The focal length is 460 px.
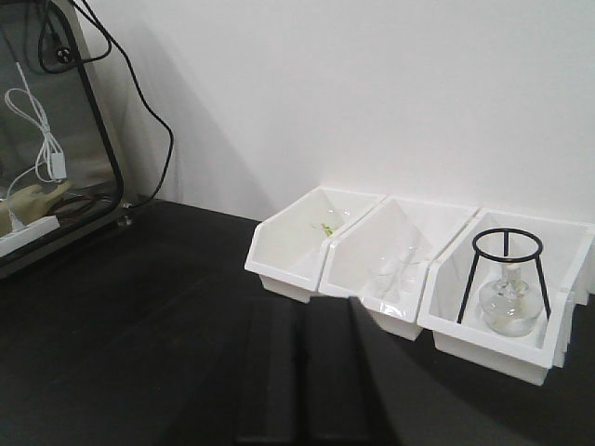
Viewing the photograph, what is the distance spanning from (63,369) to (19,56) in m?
0.661

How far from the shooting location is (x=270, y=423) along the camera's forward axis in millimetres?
72

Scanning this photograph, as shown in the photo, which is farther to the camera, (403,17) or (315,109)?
(315,109)

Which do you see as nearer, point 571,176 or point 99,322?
point 571,176

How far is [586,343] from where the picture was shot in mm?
585

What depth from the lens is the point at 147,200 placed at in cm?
123.6

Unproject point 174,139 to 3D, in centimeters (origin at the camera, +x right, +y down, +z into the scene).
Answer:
(-30.8, -17.0, 115.9)

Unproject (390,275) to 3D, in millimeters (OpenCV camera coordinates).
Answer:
(160, 116, 780)

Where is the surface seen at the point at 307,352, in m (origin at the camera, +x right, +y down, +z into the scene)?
(0.002, 0.029, 0.093)

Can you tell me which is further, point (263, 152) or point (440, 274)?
point (263, 152)

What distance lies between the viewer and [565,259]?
62.1 cm

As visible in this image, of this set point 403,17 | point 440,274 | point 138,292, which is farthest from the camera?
point 138,292

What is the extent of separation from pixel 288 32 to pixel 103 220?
2.198ft

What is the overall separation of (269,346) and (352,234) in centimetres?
63.5

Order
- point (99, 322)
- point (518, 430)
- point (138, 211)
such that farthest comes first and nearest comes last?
point (138, 211) → point (99, 322) → point (518, 430)

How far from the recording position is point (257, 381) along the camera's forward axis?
0.274 ft

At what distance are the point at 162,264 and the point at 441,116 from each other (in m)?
0.629

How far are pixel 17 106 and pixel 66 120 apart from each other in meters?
0.098

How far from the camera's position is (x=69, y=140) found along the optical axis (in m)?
1.061

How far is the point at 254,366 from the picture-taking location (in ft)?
0.291

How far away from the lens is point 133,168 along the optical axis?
134.5 cm

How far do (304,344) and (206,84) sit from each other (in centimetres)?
97.1

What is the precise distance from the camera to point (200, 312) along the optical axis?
2.590 feet
